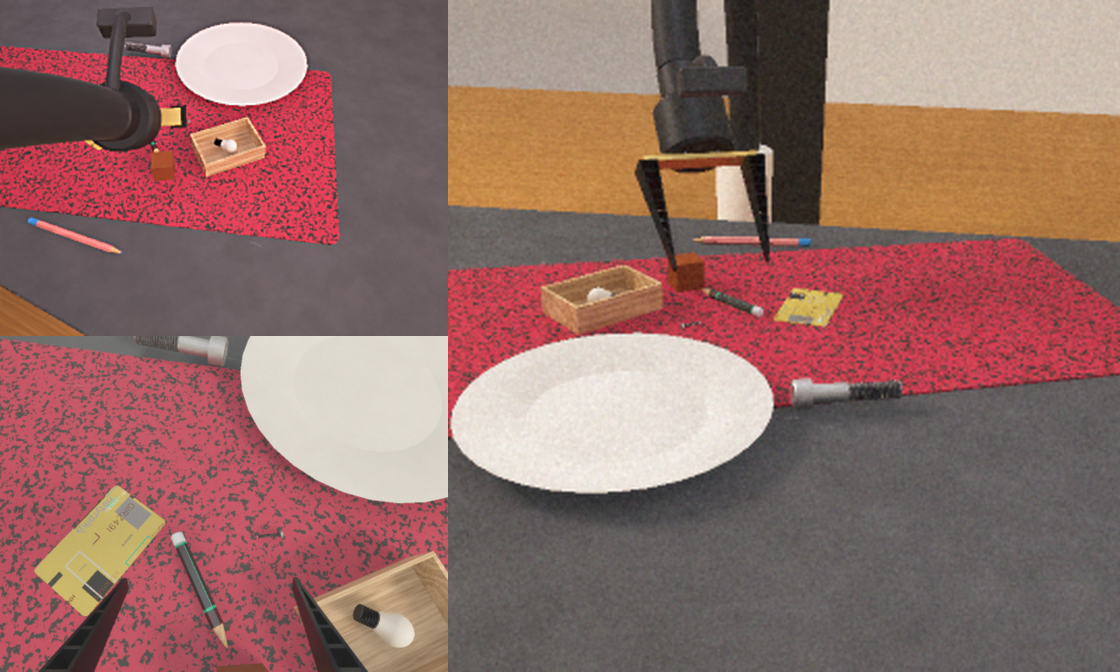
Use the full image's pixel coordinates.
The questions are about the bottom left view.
viewer distance to the card at <100, 550>: 0.20 meters
the bolt at <271, 535> distance from lens: 0.21 meters
distance camera to the bulb at <386, 625>: 0.17 meters
the pencil at <199, 586> distance to camera: 0.19 meters
the spot at <66, 563> depth value: 0.20 meters
depth at the spot at <273, 484>: 0.23 meters
